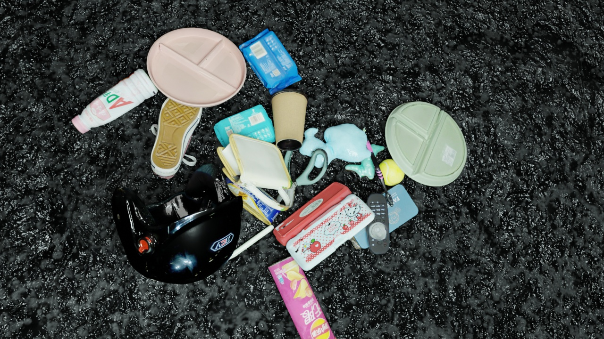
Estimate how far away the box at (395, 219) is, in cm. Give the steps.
Opposite edges: (351, 240), (411, 199)
True size parallel to the image plane ≈ 17.5 cm
Apparent size = sqrt((411 - 351)^2 + (240 - 199)^2) = 73 px
Focal length ≈ 430 px
Distance = focal length * true size / apparent size = 430 * 17.5 / 73 = 103.1 cm
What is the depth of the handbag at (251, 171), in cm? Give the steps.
Opposite edges: (218, 148), (293, 200)
True size parallel to the image plane ≈ 20.2 cm
Apparent size = sqrt((293 - 218)^2 + (200 - 148)^2) = 91 px
Distance = focal length * true size / apparent size = 430 * 20.2 / 91 = 95.5 cm
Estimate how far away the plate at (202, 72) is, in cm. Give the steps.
Opposite edges: (146, 67), (246, 67)
True size parallel to the image plane ≈ 23.8 cm
Apparent size = 246 - 146 = 100 px
Distance = focal length * true size / apparent size = 430 * 23.8 / 100 = 102.3 cm
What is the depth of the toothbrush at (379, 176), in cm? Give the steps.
Opposite edges: (366, 141), (392, 206)
True size parallel to the image plane ≈ 16.4 cm
Apparent size = sqrt((392 - 366)^2 + (206 - 141)^2) = 70 px
Distance = focal length * true size / apparent size = 430 * 16.4 / 70 = 100.7 cm
